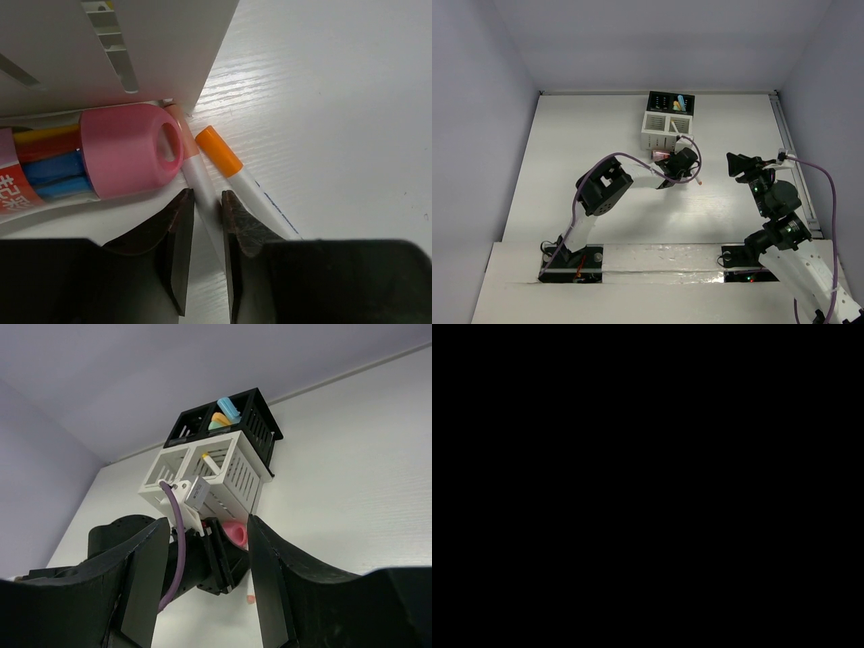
fingertips nearer the cylinder near column 235, row 532 or the organiser near column 216, row 475	The organiser
